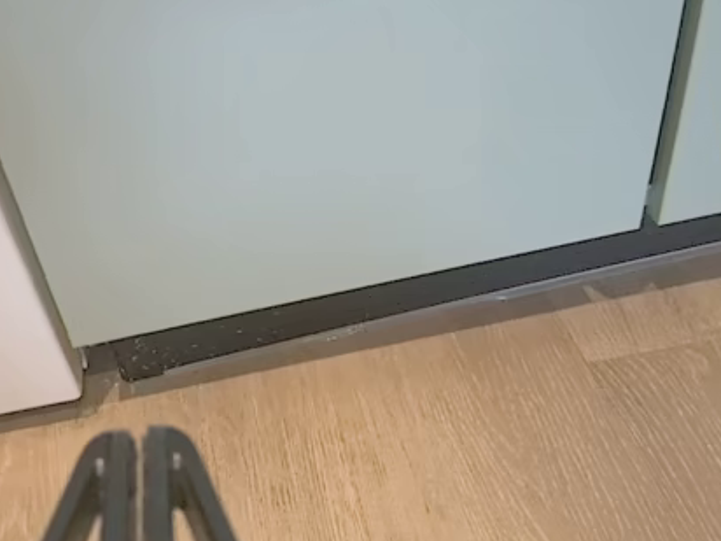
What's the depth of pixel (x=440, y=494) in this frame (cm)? The depth is 59.5 cm.
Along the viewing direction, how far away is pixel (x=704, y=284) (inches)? Its depth is about 29.2 in.
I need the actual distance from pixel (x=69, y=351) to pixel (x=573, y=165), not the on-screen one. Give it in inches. I'd say 14.6 in.
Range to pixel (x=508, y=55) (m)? Looks like 0.547 m.
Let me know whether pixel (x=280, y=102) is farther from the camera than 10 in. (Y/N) Y.
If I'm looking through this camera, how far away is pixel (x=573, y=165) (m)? 0.612 m or so.
